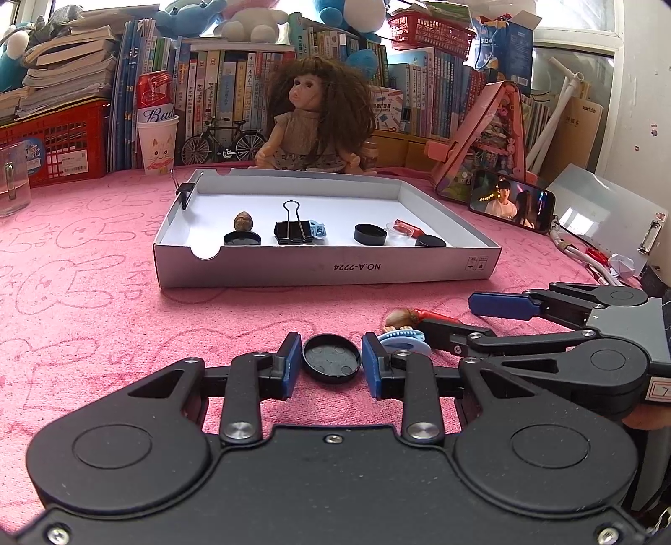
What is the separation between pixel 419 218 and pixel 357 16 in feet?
1.66

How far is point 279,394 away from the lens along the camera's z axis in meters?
0.10

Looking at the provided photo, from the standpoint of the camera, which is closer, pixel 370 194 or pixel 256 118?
pixel 370 194

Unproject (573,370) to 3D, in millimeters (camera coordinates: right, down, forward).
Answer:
(98, 43, 94)

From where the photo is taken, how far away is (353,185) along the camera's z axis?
0.44m

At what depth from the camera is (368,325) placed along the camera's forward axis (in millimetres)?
205

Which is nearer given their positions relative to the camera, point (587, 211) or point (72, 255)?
point (72, 255)

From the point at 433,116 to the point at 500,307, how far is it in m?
0.62

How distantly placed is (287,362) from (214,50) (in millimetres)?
604

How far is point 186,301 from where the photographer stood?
7.77 inches

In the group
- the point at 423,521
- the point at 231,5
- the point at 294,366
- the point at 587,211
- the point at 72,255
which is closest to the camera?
the point at 423,521

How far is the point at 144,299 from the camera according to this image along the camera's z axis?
0.19 m

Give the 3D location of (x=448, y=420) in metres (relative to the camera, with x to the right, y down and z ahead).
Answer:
(0.062, 0.084, 0.145)

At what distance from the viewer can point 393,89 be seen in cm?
64.1

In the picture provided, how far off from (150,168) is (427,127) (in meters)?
0.60

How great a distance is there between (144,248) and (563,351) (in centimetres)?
31.7

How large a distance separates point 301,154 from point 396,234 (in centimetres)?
26.9

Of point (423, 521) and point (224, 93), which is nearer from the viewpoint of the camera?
point (423, 521)

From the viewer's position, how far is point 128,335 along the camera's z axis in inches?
6.22

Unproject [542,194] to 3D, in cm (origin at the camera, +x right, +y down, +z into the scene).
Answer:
(37.5, -12.6, 46.0)

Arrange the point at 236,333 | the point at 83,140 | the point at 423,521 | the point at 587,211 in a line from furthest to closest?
the point at 587,211, the point at 83,140, the point at 236,333, the point at 423,521

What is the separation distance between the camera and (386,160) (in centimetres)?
65.3

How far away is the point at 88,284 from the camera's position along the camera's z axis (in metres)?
0.19
